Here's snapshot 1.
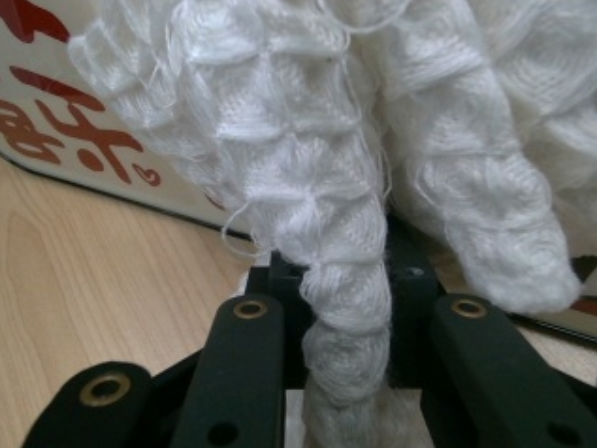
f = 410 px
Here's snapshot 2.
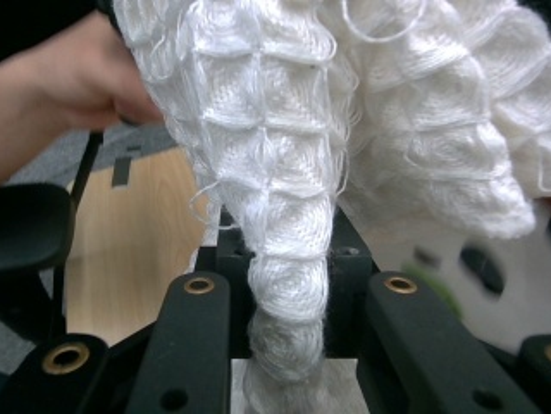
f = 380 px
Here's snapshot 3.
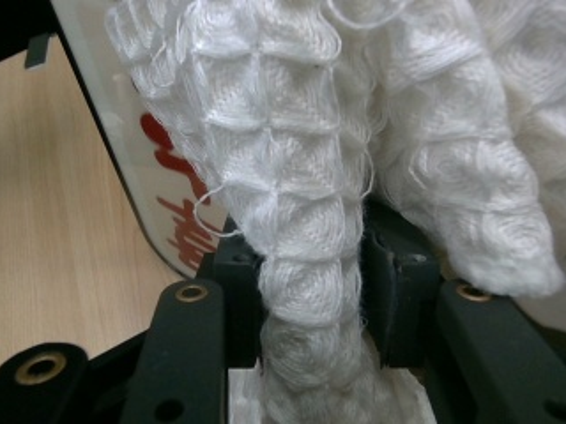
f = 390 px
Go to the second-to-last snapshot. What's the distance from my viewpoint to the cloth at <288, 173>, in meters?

0.075

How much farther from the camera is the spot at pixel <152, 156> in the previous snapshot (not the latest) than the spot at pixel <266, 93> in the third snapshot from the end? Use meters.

0.403

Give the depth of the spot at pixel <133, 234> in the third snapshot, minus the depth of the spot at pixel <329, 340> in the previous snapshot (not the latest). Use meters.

0.167

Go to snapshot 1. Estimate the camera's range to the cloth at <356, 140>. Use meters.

0.072

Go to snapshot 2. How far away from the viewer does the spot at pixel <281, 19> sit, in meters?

0.068

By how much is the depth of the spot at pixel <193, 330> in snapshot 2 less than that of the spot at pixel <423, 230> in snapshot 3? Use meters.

0.023

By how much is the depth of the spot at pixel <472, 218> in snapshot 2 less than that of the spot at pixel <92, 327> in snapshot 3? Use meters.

0.138

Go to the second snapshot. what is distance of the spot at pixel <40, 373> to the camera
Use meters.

0.052

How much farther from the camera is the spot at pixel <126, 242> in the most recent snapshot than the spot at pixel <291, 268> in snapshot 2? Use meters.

0.173

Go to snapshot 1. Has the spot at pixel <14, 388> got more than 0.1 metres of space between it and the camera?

yep

